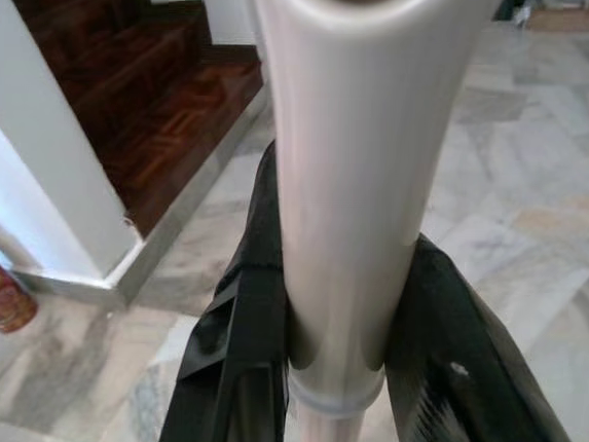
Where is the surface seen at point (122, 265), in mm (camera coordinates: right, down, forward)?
(-410, 107, 1014)

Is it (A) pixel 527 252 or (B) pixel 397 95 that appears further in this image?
(A) pixel 527 252

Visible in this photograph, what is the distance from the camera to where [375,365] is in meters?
0.087

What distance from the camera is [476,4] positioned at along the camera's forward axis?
5.7 centimetres

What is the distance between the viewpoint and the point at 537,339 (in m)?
0.836

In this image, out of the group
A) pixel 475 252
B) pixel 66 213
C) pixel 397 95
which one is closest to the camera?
pixel 397 95

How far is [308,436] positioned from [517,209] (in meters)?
1.149

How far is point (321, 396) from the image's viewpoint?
0.295 feet

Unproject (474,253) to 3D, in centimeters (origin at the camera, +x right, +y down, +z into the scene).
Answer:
(43.6, 7.9, 100.7)

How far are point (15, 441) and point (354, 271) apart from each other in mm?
1047

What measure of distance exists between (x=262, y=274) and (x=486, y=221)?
1.123 metres

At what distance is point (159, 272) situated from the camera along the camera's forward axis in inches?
43.65

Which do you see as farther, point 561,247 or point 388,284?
point 561,247

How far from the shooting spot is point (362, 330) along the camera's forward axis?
7.2cm

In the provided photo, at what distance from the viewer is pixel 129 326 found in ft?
3.274

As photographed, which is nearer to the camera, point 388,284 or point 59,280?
point 388,284

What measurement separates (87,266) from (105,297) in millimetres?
102

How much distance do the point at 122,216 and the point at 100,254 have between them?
0.335 feet

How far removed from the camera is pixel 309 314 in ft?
0.230

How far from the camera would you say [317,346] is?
7.6 centimetres

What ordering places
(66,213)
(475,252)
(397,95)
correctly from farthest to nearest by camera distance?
(475,252), (66,213), (397,95)

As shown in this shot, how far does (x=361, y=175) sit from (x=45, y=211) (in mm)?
929

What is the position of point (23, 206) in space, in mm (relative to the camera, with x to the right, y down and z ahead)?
(-550, -30, 860)
